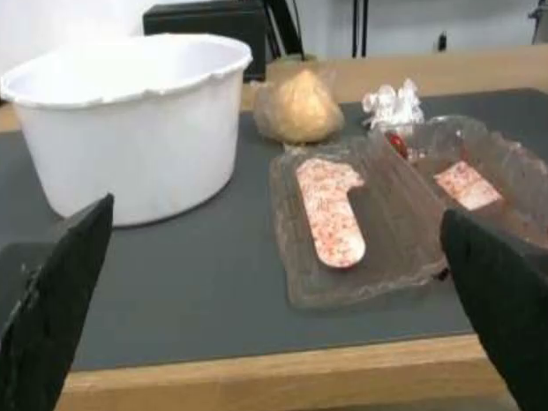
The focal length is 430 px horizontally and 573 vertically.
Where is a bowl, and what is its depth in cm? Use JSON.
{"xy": [127, 124], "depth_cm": 31.9}
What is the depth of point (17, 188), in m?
0.436
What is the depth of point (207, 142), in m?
0.364
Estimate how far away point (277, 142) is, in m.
0.488
